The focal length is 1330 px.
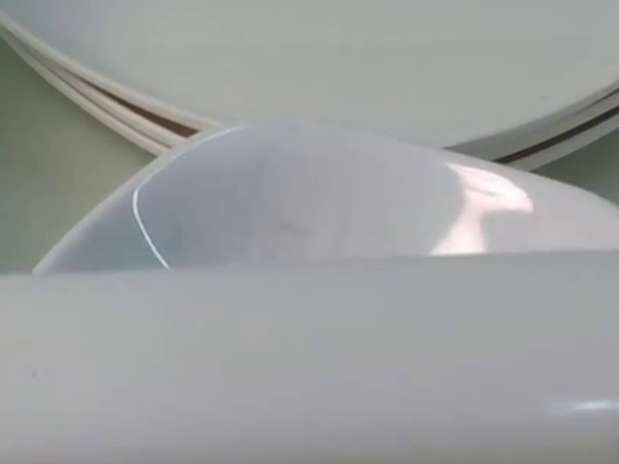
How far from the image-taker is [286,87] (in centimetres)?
40.3

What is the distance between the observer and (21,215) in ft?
1.29

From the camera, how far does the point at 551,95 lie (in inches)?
15.36

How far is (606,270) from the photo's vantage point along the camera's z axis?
14.8 cm

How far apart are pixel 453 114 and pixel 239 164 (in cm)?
10.1

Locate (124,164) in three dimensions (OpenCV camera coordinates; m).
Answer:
(-0.058, -0.021, 0.415)

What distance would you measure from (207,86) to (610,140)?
0.13 m

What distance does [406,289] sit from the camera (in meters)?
0.15

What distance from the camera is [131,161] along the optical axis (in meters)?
0.42

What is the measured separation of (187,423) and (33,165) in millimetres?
294

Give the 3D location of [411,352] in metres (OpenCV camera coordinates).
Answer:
(0.010, 0.012, 0.138)

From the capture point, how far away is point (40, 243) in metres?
0.38

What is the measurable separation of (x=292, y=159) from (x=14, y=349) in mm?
174

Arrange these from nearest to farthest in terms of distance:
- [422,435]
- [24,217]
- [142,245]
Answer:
[422,435], [142,245], [24,217]

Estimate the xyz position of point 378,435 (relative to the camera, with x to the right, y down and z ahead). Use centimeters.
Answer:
(0.7, 2.0, 13.1)

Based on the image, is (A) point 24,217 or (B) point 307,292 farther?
(A) point 24,217

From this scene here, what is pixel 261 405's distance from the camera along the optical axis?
13.4cm

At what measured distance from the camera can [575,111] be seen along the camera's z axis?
38.0 cm

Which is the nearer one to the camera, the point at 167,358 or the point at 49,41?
the point at 167,358

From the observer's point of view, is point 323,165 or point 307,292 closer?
point 307,292

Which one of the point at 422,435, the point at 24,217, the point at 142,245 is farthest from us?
the point at 24,217

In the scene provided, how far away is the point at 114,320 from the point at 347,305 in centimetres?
2.5
